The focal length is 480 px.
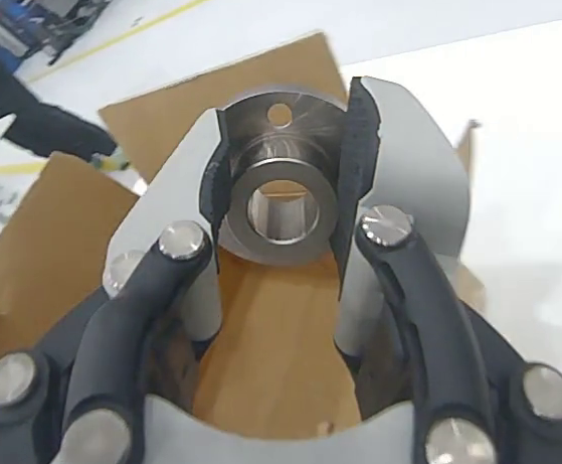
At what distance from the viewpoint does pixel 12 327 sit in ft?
1.510

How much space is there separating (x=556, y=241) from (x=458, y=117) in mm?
184

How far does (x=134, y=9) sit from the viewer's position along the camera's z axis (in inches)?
174.01

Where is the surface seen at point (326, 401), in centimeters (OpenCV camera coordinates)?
(3.8, 15.4, 48.5)

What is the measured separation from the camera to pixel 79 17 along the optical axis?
542.1 cm

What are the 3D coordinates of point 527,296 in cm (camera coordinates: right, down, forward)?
(19.6, 5.4, 40.3)

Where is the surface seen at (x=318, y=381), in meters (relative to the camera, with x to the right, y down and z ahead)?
(0.032, 0.142, 0.500)

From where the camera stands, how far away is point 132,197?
524 millimetres

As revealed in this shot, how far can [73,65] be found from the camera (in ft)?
15.528

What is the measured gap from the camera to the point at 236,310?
0.615m

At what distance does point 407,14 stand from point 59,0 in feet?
16.857

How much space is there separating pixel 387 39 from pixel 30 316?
1570mm

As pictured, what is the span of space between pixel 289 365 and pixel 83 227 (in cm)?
25.0

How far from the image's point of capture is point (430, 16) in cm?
160.0

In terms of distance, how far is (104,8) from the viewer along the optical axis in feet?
17.605

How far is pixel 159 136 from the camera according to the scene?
1.474 ft
